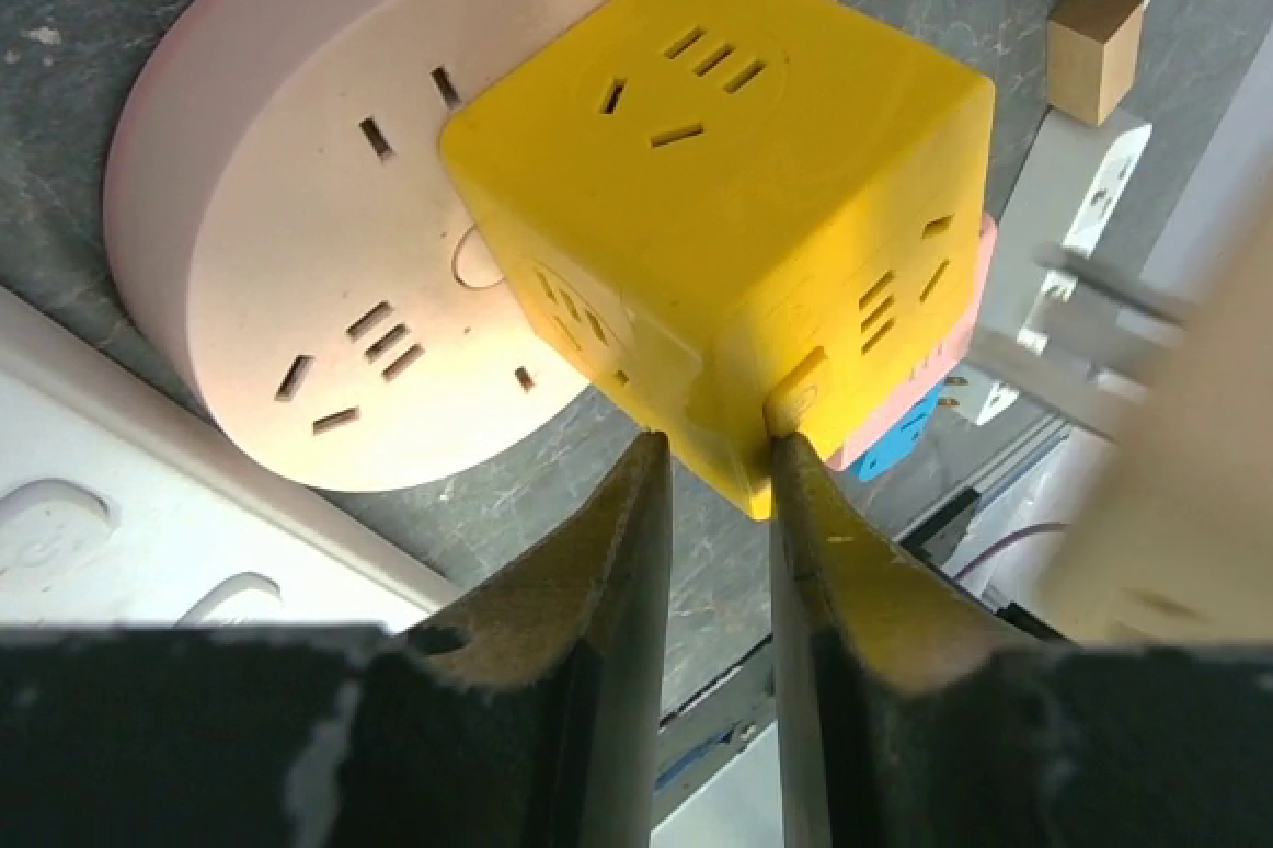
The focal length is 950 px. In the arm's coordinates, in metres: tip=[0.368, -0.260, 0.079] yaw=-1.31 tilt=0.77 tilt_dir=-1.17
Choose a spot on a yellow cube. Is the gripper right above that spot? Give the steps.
Yellow cube: pixel (719, 167)
Going straight down, the gripper lands at: (713, 444)
Gap right in the image ≈ 0.010 m
Gap up in the image ≈ 0.043 m
Image right, in the arm's axes = (cos(yaw), sin(yaw)) = (cos(-1.31), sin(-1.31)) = (0.258, -0.966)
Image up, in the arm's axes = (-sin(yaw), cos(yaw)) = (0.966, 0.258)
Move = gap right × image right + gap up × image up = 0.010 × (0.258, -0.966) + 0.043 × (0.966, 0.258) = (0.044, 0.001) m
Goal = tip + move = (0.368, -0.260) + (0.044, 0.001) = (0.412, -0.259) m
Length of the move = √(0.044² + 0.001²) = 0.044 m
Lined up (within 0.02 m)? 0.044 ≥ 0.02, so no
